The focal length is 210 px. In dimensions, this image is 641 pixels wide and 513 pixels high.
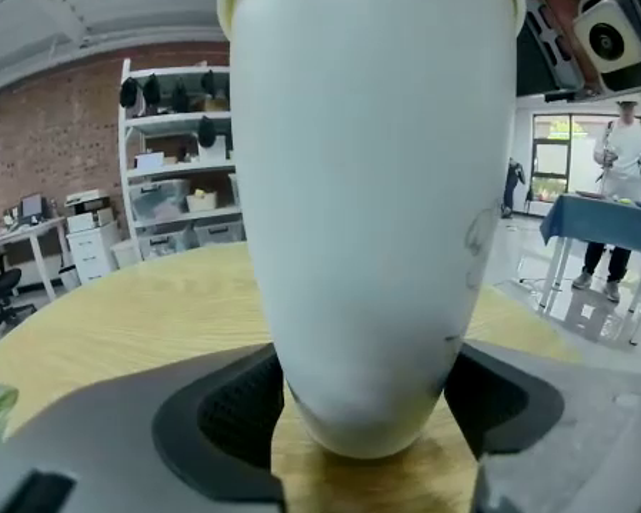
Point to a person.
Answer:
(623, 180)

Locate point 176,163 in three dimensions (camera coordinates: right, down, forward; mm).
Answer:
(-1300, -771, 1706)

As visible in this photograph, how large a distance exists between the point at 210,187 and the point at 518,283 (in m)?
3.132

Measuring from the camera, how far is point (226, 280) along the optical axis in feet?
1.001

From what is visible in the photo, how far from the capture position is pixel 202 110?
63.93 inches

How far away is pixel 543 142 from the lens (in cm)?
304.9

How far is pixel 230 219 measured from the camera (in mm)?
2044

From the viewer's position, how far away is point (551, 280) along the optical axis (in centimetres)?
114.0

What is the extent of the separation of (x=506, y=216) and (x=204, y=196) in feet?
17.919

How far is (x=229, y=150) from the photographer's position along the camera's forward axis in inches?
72.00

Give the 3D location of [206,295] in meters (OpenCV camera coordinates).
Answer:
(-0.146, 0.050, 0.273)

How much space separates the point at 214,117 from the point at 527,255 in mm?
3571

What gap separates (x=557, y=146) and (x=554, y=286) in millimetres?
4801

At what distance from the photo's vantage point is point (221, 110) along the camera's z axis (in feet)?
5.452

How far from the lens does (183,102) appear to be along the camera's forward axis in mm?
1501
